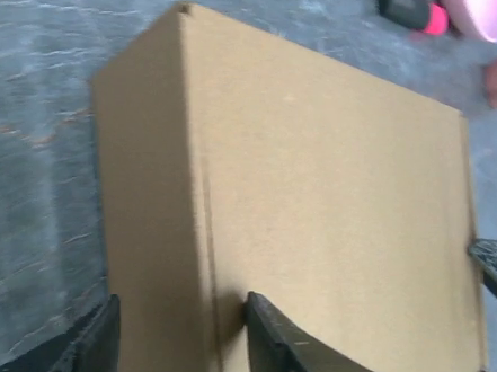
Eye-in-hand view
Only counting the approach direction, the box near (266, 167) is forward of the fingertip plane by 44 mm.
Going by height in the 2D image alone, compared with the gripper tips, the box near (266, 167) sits higher.
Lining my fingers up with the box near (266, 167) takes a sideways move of 31 mm right.
